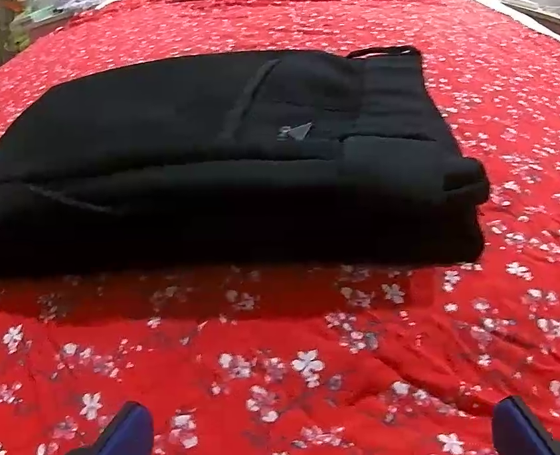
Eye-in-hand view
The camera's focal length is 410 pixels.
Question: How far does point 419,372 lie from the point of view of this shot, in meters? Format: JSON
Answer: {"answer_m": 0.134}

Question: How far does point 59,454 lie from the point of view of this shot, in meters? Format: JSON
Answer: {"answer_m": 0.111}

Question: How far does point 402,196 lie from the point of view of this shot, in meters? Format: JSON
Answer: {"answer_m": 0.151}

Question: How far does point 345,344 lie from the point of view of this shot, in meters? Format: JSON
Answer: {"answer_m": 0.145}

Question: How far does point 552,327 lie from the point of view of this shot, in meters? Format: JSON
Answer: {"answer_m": 0.140}

